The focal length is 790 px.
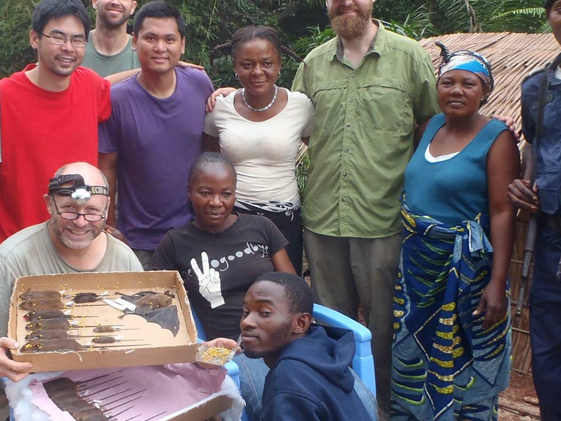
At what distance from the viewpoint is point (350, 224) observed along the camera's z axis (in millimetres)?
3705

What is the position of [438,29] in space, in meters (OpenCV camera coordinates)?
(2.09, -2.41, 10.72)

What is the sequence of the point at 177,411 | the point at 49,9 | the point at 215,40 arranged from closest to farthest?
the point at 177,411 < the point at 49,9 < the point at 215,40

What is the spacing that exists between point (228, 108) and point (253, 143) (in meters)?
0.23

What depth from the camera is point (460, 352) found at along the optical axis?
11.4ft

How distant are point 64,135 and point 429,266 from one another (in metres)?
1.67

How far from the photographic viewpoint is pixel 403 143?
3743mm

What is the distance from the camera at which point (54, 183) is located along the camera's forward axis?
9.14 feet

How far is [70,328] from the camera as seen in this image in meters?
2.54

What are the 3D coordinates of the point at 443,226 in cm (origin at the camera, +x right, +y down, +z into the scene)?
(68, 6, 339)

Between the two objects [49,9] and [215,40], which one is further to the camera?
[215,40]

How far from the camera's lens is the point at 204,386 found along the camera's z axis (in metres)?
2.77

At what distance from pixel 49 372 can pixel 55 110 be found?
1.27 metres

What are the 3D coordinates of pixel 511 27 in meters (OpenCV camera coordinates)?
(2.36, -1.88, 8.33)

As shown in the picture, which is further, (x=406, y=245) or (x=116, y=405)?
(x=406, y=245)

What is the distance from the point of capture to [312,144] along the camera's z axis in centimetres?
386

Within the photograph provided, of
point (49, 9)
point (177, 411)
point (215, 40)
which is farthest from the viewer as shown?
point (215, 40)

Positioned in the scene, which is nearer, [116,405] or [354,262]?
[116,405]

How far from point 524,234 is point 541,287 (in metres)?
1.74

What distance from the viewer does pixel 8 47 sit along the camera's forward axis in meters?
8.80

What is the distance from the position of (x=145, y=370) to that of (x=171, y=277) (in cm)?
35

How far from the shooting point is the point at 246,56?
359cm

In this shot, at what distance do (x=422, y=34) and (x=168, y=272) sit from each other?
6.80 metres
